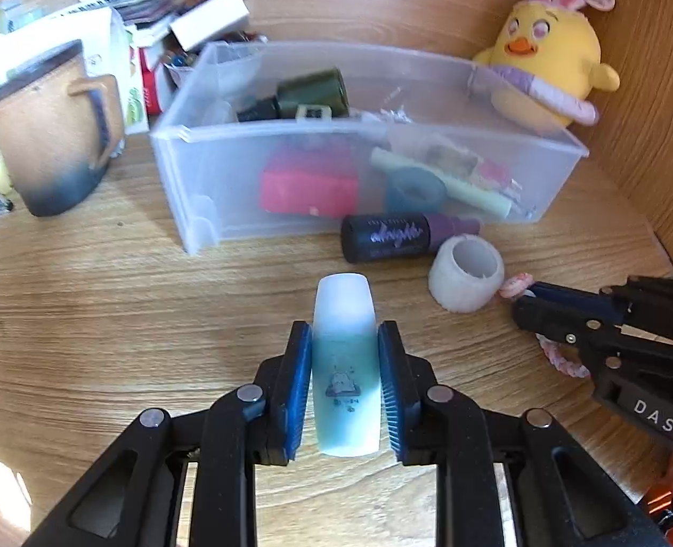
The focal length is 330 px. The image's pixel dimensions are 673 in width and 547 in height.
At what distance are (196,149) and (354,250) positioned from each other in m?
0.090

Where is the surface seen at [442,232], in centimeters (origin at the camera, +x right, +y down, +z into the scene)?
(5.9, -2.3, 17.5)

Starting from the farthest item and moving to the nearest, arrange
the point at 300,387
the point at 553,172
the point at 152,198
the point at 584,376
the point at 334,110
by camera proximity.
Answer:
the point at 334,110
the point at 152,198
the point at 553,172
the point at 584,376
the point at 300,387

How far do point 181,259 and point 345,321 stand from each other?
0.355 ft

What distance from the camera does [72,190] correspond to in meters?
0.175

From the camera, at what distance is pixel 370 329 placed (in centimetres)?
12.0

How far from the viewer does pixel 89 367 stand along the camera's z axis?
0.125 m

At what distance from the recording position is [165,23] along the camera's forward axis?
0.209 meters

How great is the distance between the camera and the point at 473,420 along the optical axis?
2.65 inches

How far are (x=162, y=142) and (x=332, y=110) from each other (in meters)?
0.152

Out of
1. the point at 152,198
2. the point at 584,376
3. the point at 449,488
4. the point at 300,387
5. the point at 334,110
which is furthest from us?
the point at 334,110

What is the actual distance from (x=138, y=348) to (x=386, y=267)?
0.140 m

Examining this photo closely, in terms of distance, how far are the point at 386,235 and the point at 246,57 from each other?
0.197 m

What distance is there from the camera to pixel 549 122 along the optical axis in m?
0.189

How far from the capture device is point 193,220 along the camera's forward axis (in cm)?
15.9

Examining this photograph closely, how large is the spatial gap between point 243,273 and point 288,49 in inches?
7.48

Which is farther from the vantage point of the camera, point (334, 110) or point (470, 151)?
point (334, 110)

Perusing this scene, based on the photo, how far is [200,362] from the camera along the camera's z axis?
0.455ft

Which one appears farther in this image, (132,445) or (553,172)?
(553,172)

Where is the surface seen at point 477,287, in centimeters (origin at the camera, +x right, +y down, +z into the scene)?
(6.9, 0.7, 15.0)

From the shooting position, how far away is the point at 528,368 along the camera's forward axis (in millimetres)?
149

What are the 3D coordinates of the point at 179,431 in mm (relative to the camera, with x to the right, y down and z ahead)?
(-41, 42, 71)

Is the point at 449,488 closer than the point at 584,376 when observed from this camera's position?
Yes
